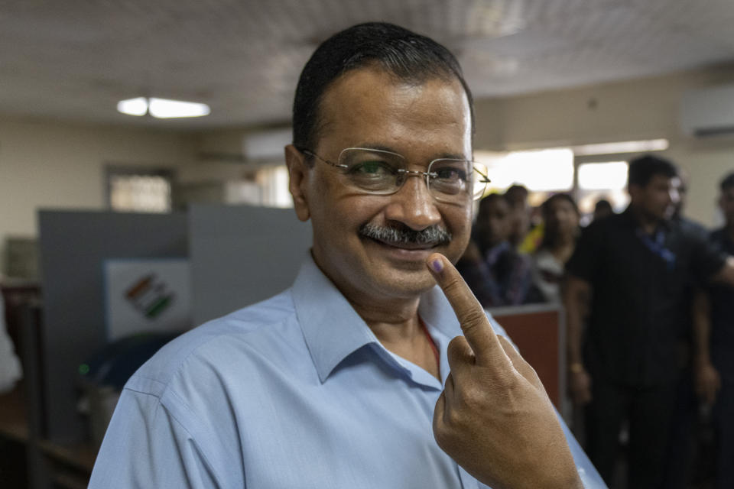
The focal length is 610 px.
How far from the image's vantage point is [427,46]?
2.74 feet

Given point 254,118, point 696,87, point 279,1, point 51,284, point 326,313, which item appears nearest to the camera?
point 326,313

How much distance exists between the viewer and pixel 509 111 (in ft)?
20.8

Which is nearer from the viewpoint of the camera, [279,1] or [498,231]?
[498,231]

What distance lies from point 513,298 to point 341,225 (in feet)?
5.56

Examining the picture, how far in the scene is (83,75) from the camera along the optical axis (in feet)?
16.7

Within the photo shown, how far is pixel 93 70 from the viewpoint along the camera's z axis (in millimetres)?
4930

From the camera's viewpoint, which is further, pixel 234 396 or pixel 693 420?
pixel 693 420

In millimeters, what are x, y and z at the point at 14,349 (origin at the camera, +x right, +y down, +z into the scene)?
(-1634, 487, 2840)

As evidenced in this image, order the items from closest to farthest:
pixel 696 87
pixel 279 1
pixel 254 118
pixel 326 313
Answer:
pixel 326 313 → pixel 279 1 → pixel 696 87 → pixel 254 118

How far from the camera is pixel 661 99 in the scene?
18.0 feet

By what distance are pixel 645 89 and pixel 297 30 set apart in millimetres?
3402

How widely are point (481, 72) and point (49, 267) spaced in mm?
4142

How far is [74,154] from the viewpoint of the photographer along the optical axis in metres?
7.77

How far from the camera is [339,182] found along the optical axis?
31.7 inches

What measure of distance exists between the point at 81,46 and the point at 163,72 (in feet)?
2.66

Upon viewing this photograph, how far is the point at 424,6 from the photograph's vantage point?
11.6ft

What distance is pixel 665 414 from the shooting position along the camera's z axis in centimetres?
246

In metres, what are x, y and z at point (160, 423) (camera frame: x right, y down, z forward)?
(-0.22, 0.19, 0.65)

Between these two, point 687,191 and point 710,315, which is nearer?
point 710,315

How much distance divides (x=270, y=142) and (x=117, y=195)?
8.68ft

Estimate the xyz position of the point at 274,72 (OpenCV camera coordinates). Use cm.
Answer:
(-76, -141, 502)

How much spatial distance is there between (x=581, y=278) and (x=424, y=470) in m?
1.96
